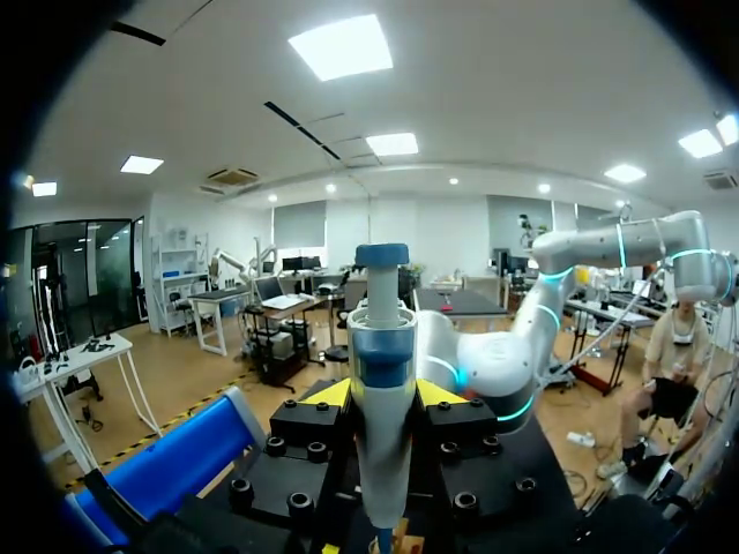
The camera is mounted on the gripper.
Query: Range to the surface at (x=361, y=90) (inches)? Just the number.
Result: 63.2
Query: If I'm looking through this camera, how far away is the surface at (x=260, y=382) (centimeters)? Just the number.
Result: 205.3
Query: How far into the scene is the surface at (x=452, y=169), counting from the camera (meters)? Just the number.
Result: 3.379
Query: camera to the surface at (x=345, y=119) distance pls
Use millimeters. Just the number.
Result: 2116
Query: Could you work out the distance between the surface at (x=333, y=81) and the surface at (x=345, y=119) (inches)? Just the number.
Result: 27.3
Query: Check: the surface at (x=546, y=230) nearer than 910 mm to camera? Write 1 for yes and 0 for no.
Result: 0
